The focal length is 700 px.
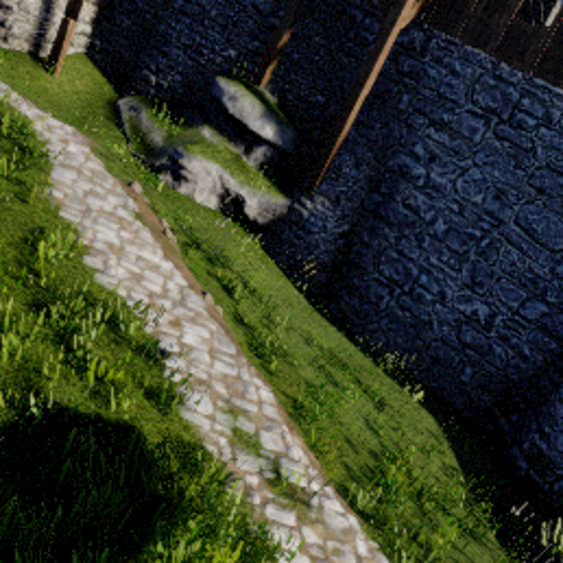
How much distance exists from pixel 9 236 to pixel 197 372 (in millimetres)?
3449

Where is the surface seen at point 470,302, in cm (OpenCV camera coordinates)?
(467, 45, 1728)

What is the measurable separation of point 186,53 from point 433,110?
7.36m

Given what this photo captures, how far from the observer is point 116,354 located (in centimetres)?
842

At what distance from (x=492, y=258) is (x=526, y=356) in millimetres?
2441

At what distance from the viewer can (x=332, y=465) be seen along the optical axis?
10304mm

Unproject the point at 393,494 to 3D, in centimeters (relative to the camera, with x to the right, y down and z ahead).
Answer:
(165, 306, 1051)

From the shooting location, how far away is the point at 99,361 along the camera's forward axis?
8608 mm

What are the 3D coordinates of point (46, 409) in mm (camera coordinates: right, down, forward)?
(-2453, 1302, 7522)

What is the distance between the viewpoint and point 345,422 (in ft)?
40.5

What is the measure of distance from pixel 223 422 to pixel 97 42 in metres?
16.0

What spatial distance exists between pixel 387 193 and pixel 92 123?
818 cm

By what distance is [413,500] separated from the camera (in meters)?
11.0

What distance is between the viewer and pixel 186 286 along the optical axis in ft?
37.5

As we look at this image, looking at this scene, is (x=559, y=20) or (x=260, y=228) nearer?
(x=559, y=20)

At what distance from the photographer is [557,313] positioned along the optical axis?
52.8ft

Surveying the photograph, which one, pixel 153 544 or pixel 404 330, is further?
pixel 404 330

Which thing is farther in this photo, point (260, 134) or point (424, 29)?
point (260, 134)

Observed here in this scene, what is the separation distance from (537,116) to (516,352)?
559cm

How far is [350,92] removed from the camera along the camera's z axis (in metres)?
17.3

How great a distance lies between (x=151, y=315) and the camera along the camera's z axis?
377 inches

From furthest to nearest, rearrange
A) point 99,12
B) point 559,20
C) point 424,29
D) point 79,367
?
point 99,12 → point 424,29 → point 559,20 → point 79,367

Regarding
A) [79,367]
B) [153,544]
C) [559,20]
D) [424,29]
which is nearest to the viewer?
[153,544]
